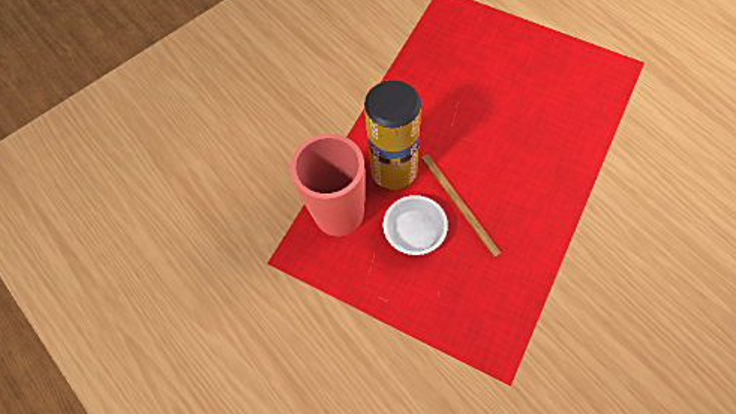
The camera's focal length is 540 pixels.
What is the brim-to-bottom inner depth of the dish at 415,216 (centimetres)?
1.7
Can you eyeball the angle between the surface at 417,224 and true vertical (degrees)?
90
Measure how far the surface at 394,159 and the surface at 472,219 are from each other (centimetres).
11.5
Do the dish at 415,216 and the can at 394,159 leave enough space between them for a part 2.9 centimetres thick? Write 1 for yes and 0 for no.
0
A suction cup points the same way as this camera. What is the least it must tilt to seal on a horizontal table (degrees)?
25
